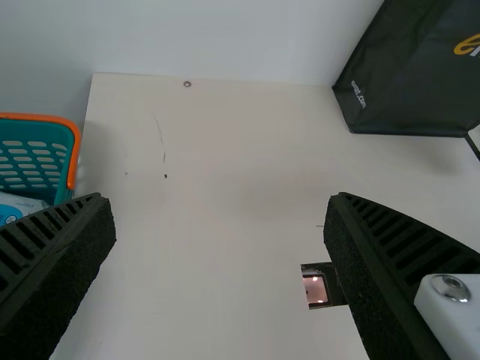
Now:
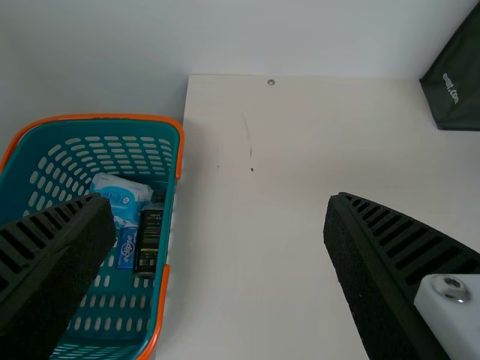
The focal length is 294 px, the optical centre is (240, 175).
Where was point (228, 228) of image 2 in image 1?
[136, 244]
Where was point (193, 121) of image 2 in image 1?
[96, 124]
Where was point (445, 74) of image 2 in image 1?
[352, 81]
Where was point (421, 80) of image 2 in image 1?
[333, 87]
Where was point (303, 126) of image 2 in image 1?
[221, 129]
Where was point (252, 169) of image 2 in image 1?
[166, 177]
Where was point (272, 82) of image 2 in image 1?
[188, 84]
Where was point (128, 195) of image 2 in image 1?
[14, 213]
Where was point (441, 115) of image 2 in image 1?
[352, 119]
